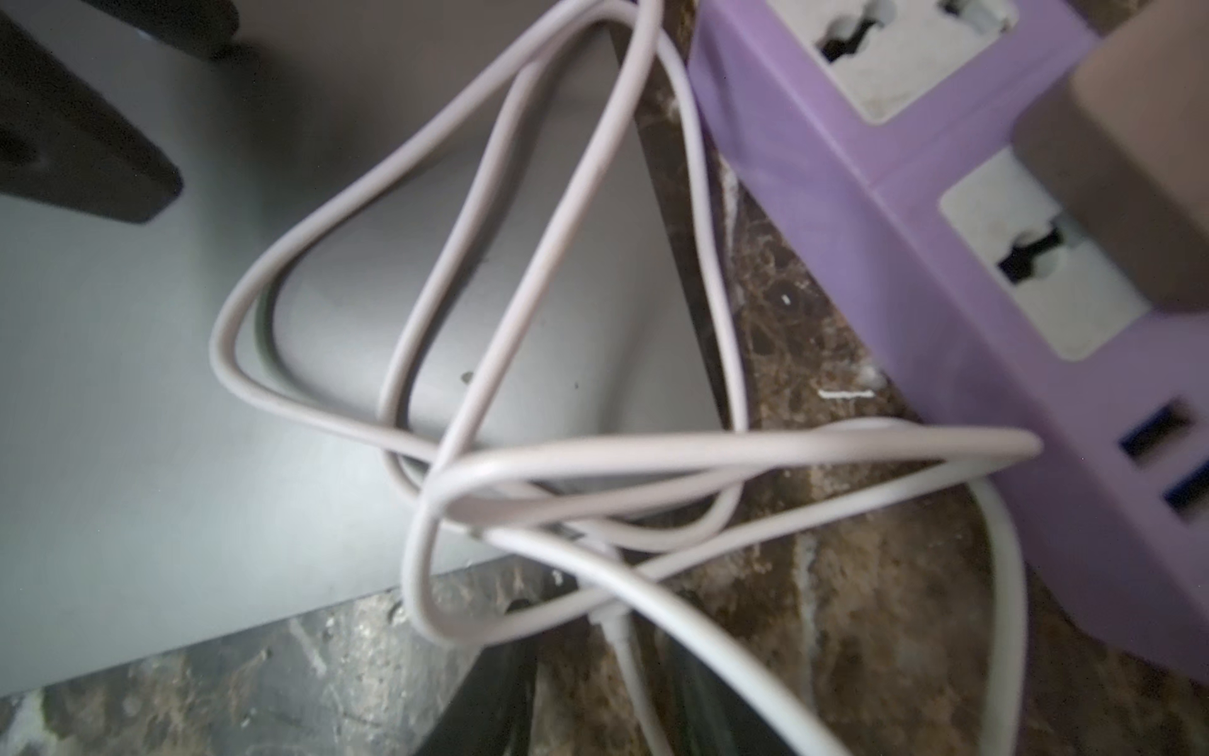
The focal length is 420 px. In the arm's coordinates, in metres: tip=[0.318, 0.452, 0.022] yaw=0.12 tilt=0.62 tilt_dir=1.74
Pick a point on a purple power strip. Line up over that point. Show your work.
Purple power strip: pixel (916, 173)
Spot straight below the gripper: (605, 616)
Gap right in the picture ≈ 0.056 m
Gap up in the picture ≈ 0.081 m
Picture right, in the arm's axes = (cos(yaw), sin(yaw)) = (cos(0.12), sin(0.12)) = (0.993, 0.120)
Picture up, in the arm's axes = (-sin(yaw), cos(yaw)) = (-0.120, 0.993)
Move = gap right × picture right + gap up × picture up = 0.056 × (0.993, 0.120) + 0.081 × (-0.120, 0.993) = (0.046, 0.087) m
New position = tip + move = (0.318, 0.452) + (0.046, 0.087) = (0.364, 0.539) m
Length of the move = √(0.046² + 0.087²) = 0.098 m
Lined up before moving (within 0.02 m)? 0.098 ≥ 0.02, so no
